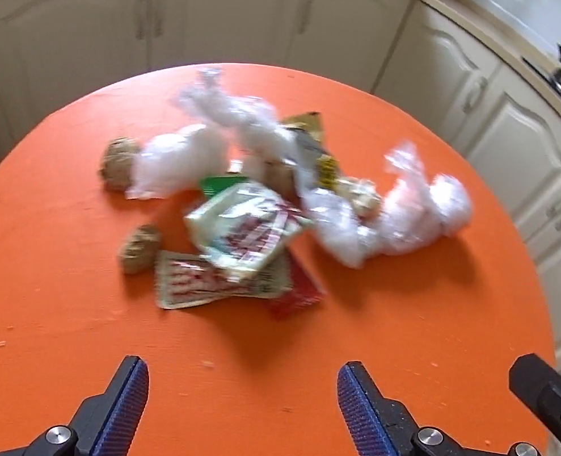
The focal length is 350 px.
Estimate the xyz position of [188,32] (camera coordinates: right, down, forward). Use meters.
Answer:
(-0.223, -0.521, 0.805)

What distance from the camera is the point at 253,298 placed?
0.245 m

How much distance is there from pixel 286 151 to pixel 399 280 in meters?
0.144

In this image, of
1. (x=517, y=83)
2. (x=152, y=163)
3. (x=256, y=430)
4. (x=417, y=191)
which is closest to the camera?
(x=256, y=430)

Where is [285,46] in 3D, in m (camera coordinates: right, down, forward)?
(0.026, -0.551, 0.972)

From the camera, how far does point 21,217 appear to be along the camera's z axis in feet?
0.790

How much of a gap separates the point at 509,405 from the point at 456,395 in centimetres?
7.0

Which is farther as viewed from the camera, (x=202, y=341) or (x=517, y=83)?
(x=517, y=83)

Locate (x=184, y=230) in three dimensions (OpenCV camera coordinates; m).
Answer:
(-0.073, 0.001, 0.266)

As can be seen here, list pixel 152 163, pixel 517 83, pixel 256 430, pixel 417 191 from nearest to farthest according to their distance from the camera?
1. pixel 256 430
2. pixel 152 163
3. pixel 417 191
4. pixel 517 83

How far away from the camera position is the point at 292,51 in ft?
3.277

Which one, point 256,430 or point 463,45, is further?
point 463,45

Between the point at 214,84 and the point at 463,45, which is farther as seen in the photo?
the point at 463,45

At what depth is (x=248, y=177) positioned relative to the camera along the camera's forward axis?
0.971 feet

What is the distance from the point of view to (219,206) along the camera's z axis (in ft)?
0.822

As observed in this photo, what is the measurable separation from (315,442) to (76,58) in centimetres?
92.2

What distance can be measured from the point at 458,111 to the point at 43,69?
1172 millimetres

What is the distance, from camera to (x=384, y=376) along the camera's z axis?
232mm

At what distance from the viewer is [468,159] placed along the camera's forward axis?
3.284 ft

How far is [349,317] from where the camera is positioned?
0.254 metres

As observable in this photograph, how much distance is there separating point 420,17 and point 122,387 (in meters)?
1.285

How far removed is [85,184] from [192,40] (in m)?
0.727

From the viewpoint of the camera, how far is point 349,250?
0.885 ft
